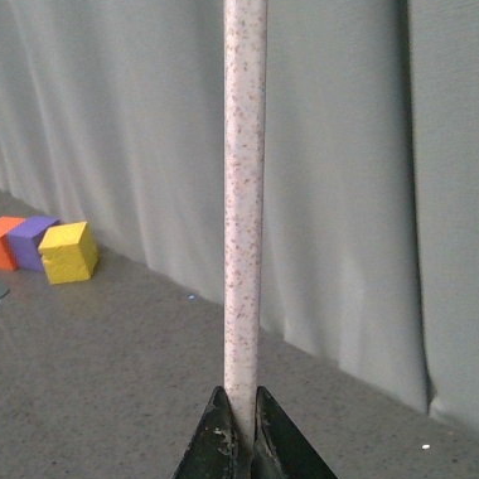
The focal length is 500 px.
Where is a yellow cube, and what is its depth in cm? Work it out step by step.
Location: (68, 251)
Opposite edges: (61, 224), (75, 279)
Size in pixels = sqrt((75 - 61)^2 + (279 - 224)^2) = 57 px
Real size ≈ 8.3 cm
Distance = focal length * real size / size in pixels = 500 * 8.3 / 57 = 72.8 cm
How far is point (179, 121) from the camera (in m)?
0.480
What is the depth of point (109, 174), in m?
0.656
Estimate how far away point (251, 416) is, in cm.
8.8
